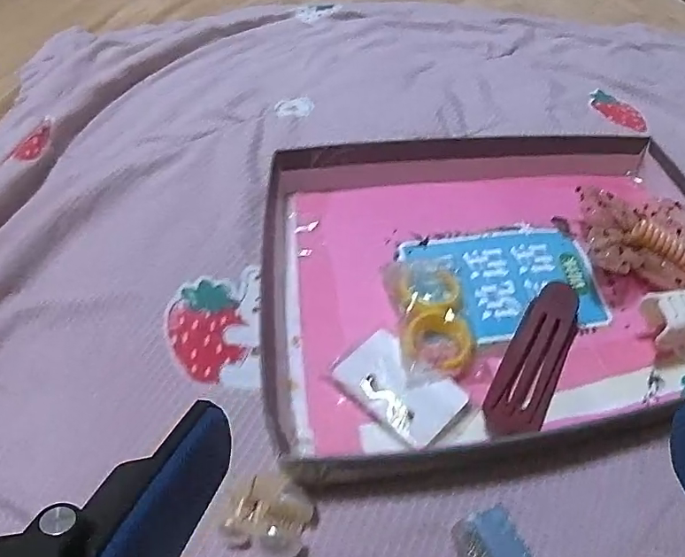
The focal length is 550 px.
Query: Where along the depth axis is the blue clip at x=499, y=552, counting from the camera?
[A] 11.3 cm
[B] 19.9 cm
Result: [B] 19.9 cm
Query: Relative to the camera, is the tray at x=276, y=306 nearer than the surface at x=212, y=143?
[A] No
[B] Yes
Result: [B] Yes
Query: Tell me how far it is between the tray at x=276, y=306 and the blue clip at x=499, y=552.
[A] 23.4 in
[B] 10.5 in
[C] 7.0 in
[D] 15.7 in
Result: [C] 7.0 in
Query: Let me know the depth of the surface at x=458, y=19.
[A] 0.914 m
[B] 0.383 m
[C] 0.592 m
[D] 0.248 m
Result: [C] 0.592 m
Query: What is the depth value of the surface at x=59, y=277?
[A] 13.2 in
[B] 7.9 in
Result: [A] 13.2 in
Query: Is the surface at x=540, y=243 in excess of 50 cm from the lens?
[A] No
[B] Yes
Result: [A] No
